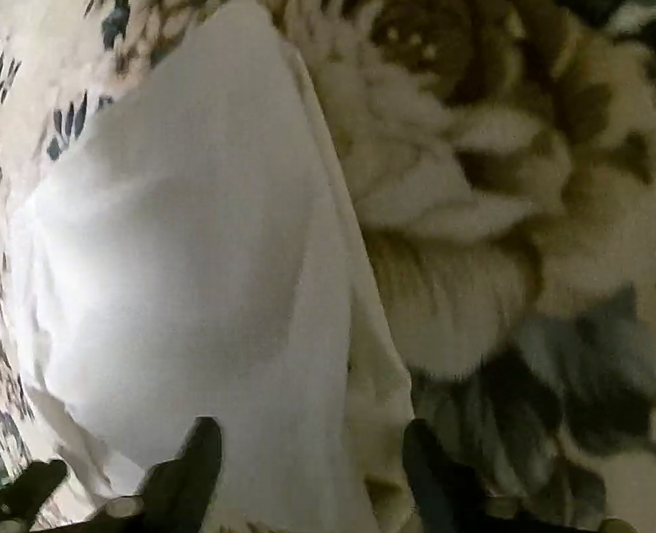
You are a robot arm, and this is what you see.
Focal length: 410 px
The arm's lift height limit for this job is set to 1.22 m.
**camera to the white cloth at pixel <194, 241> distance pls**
17.5 centimetres.

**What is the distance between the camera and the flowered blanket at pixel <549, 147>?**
11.2 centimetres.

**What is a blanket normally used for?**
Keeping warm in bed

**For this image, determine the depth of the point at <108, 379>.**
21.7 centimetres.

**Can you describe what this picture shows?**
A pale folded cloth lies on a soft, flower-patterned surface, with dark gripper parts along the bottom edge.

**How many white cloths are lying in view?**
One

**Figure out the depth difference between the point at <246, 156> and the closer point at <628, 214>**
6.1 centimetres.

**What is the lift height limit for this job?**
1.22 m

